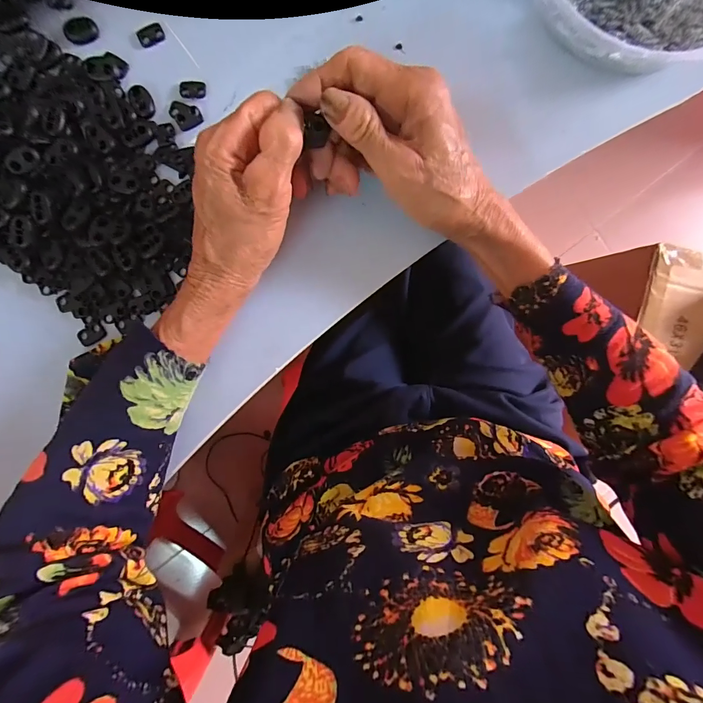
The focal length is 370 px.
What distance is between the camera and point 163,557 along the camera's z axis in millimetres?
959

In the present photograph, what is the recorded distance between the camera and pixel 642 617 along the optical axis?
176 mm

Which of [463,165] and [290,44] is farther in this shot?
[290,44]

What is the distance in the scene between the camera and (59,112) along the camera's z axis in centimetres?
24.8

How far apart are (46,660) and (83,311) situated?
201 mm

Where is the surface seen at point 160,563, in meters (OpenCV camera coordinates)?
(-0.489, 0.543, 0.957)

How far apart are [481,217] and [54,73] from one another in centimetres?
30.2

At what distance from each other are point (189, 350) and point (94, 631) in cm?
15.0

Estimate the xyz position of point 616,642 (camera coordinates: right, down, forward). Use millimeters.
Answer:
(114, 125, 161)

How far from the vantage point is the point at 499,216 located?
0.224m

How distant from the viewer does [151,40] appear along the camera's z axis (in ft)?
0.845

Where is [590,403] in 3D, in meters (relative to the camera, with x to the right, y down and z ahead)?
(0.172, 0.037, 0.268)

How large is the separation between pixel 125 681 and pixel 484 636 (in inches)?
6.63

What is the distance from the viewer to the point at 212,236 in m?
0.209

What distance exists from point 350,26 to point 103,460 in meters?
0.332

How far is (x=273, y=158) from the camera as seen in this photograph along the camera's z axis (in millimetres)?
196

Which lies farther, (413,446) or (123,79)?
(413,446)

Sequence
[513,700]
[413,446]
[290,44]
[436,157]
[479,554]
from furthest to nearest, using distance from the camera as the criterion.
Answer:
[413,446] > [290,44] > [479,554] > [436,157] > [513,700]

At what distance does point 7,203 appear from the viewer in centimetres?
24.9

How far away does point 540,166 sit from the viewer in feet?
0.891

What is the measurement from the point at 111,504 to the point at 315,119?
0.851 feet

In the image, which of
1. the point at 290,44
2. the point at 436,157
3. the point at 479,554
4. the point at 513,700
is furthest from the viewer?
the point at 290,44

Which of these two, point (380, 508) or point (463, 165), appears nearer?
point (463, 165)
